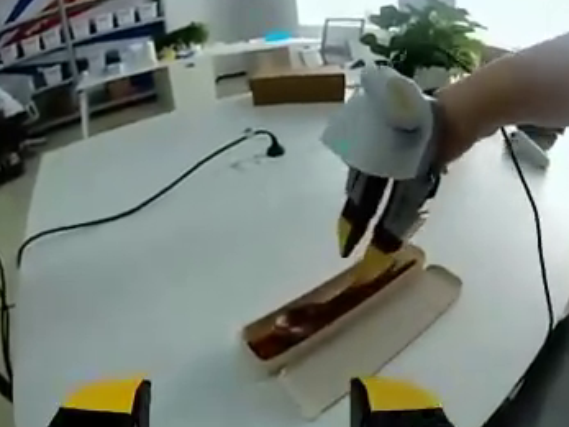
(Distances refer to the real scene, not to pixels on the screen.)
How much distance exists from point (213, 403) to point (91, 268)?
0.29 m

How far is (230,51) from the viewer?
9.911 feet

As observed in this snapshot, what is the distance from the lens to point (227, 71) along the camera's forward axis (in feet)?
15.47

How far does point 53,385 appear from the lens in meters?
0.28

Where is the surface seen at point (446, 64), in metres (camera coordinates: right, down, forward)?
(0.512, -0.462, 0.927)

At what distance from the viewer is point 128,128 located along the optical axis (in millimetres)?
1023

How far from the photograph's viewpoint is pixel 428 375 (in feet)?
0.93

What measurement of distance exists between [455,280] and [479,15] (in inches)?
103.39

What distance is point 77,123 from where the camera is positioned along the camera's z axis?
13.768 ft

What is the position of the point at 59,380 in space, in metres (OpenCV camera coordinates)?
(-0.238, 0.178, 0.281)

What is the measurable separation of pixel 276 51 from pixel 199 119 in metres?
2.66

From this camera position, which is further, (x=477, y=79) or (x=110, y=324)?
(x=110, y=324)

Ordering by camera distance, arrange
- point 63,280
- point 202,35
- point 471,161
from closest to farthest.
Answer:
point 63,280 → point 471,161 → point 202,35

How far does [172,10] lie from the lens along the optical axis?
14.796ft

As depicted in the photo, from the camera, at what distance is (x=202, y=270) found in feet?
1.42

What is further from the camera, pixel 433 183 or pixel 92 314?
pixel 92 314

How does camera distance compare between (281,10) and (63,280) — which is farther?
(281,10)

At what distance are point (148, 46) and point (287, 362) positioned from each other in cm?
332.1

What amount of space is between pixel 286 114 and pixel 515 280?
0.77 meters

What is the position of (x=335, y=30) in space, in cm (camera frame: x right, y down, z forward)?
(51.4, -177.1, 301.1)

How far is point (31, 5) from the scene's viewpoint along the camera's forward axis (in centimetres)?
353.8

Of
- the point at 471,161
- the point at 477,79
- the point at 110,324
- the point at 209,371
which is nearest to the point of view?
the point at 477,79

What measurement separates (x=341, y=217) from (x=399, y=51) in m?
0.85
